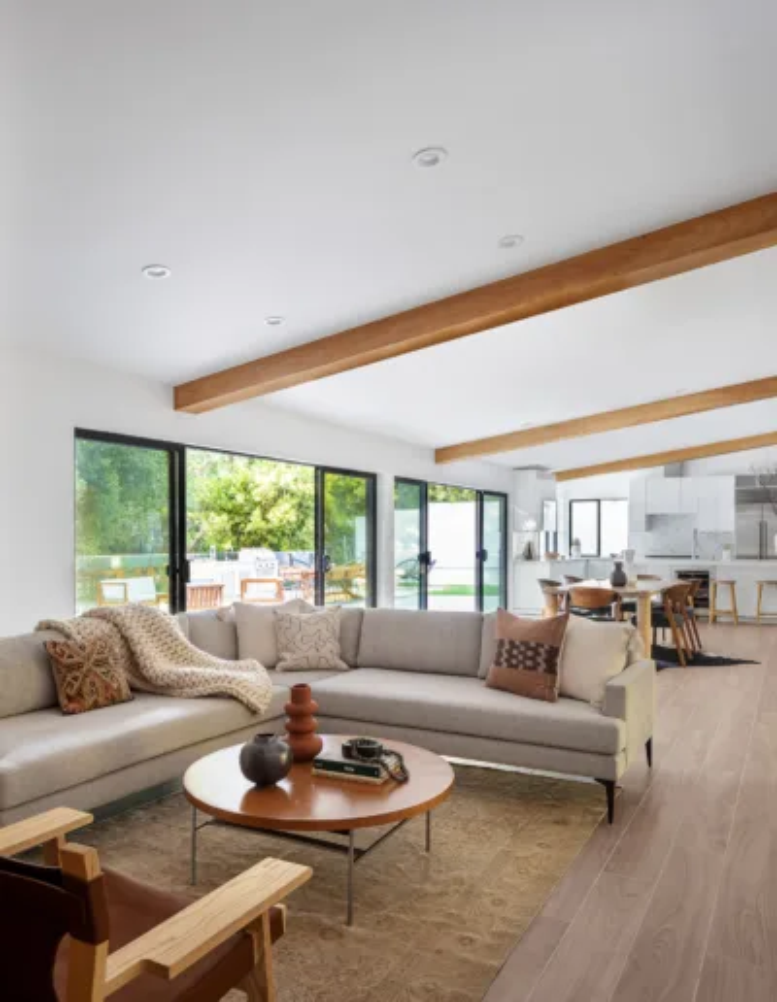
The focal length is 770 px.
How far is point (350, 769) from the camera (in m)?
2.947
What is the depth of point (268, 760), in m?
2.824
